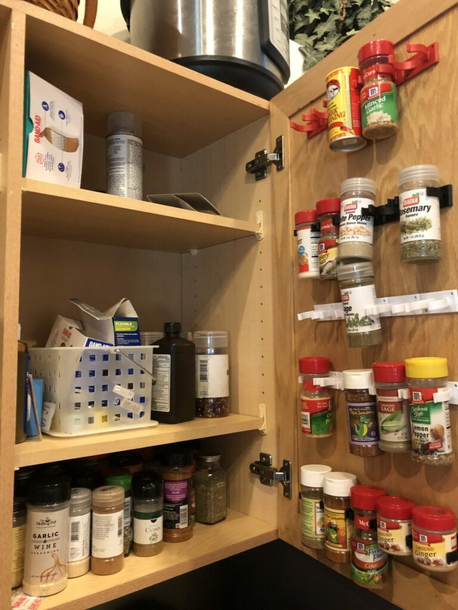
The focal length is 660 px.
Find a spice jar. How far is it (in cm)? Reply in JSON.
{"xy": [46, 536], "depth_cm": 76.4}
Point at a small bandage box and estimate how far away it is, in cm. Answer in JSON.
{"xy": [52, 134], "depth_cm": 81.5}
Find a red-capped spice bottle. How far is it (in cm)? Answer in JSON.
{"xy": [367, 538], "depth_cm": 76.0}
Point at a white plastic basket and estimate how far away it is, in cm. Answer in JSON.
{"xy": [95, 387], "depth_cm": 85.2}
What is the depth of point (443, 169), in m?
0.74
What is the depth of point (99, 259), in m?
1.07
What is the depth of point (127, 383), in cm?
88.8
